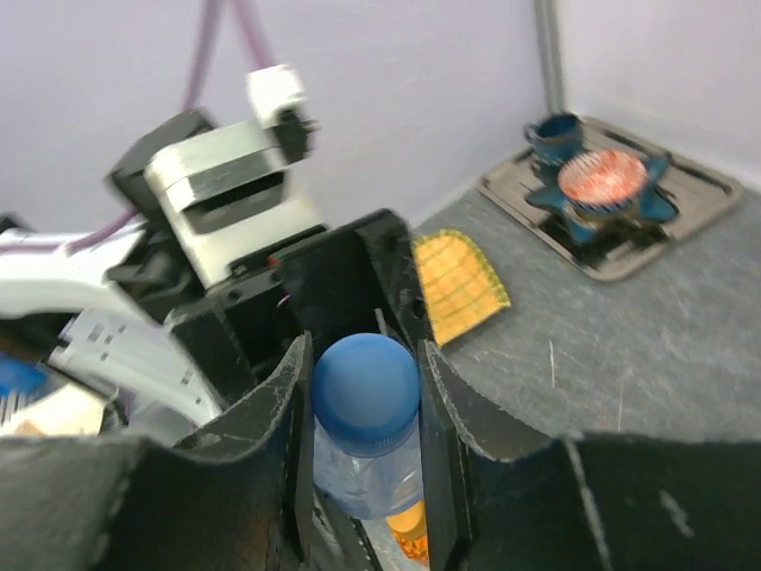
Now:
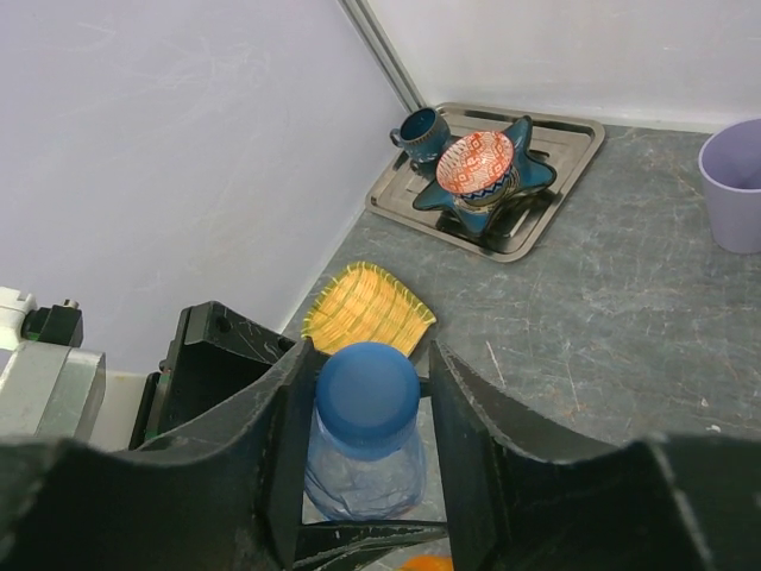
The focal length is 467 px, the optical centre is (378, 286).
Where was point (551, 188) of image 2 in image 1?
[664, 228]
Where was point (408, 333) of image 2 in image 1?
[479, 307]
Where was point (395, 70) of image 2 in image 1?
[553, 70]
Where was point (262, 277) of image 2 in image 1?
[358, 213]
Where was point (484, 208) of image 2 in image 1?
[592, 224]
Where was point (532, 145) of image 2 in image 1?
[661, 183]
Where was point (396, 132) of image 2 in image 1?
[531, 127]
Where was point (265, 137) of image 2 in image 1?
[414, 86]
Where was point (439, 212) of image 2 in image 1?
[546, 213]
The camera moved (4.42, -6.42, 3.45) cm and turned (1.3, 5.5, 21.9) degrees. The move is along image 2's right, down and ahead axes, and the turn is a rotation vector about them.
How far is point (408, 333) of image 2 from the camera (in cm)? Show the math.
Match in image 1: (479, 307)
Lens distortion: small
Corrected for the turn = (479, 307) rotated by (-1.3, -5.5, -21.9) degrees = (436, 287)
Parallax in y = 287 - 333 = -46 px
Pixels from centre = 287 - 286 = 1 px
Depth = (focal length × move down - pixels from centre × move ahead) / parallax = (467 × (-6.42) - 1 × 3.45) / (-46) = (-2998.14 - 3.45) / (-46) = -3001.59 / (-46) = 65.3 cm
